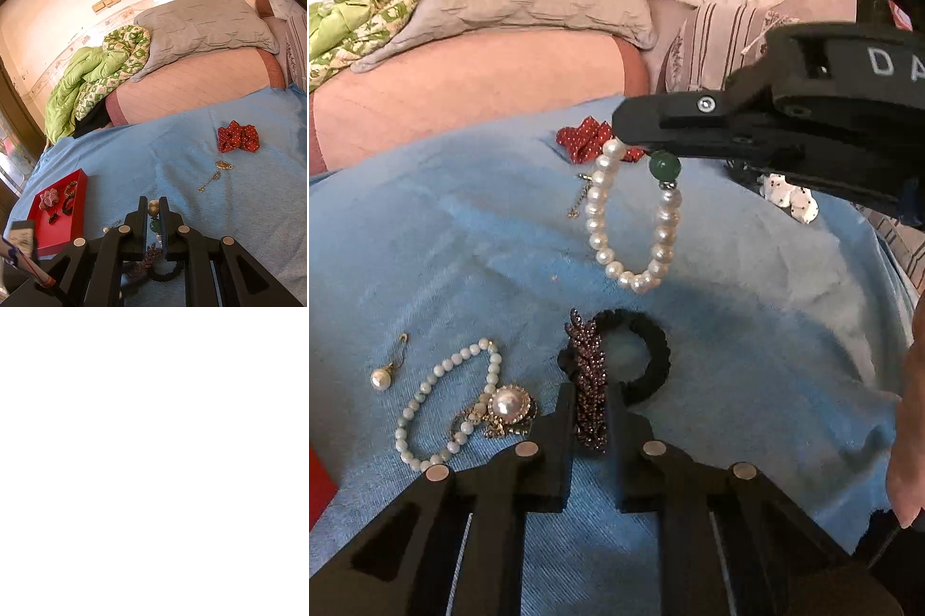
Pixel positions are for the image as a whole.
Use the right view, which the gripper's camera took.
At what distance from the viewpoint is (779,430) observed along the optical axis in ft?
0.441

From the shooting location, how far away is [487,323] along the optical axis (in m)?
0.151

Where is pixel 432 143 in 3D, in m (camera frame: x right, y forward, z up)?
(-0.258, 0.309, 0.243)

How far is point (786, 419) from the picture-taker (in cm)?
13.9

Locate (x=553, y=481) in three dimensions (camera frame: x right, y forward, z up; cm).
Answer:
(-1.6, 6.6, -4.6)

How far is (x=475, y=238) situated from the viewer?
7.52 inches

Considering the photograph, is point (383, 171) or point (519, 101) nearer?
point (383, 171)

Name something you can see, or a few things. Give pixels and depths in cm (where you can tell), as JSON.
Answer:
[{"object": "blue cover", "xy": [450, 236], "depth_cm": 18.9}, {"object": "purple beaded hair tie", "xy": [589, 379]}]

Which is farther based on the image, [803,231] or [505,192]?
[803,231]

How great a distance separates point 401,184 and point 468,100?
27.3 cm

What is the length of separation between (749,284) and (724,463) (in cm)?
13.6

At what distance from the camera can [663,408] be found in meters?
0.136

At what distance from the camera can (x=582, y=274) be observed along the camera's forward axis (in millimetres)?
183

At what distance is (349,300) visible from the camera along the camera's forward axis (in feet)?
0.450

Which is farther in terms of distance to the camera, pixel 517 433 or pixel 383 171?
pixel 383 171

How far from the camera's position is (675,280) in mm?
194

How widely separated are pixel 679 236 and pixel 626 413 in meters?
0.169

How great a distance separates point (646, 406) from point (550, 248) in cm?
12.4
